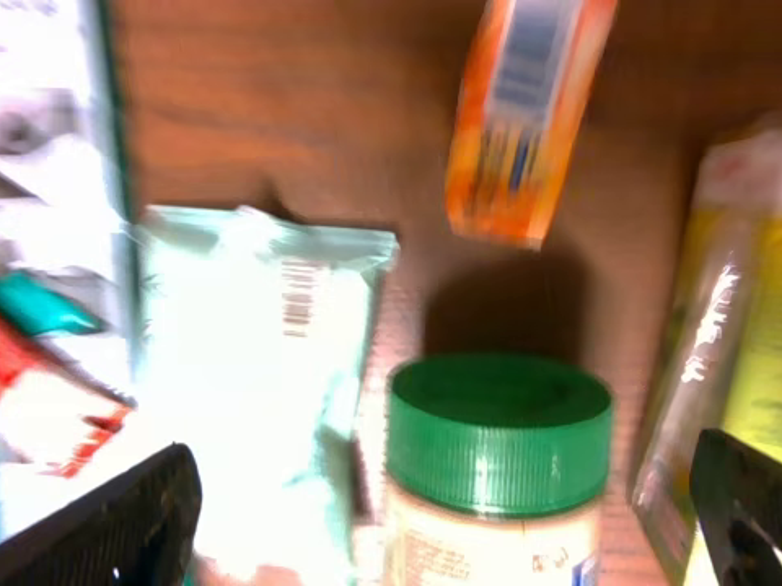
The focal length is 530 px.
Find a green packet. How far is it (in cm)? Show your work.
Pixel: (263, 284)
Edges: (139, 378), (355, 407)
Apparent size = sqrt((355 - 139)^2 + (407 - 378)^2) = 218 px
Real size: about 7.0 cm
Distance from the camera = focal length * real size / apparent size = 530 * 7.0 / 218 = 17.0 cm
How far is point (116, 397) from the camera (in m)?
0.184
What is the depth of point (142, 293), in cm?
18.4
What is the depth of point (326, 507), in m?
0.173
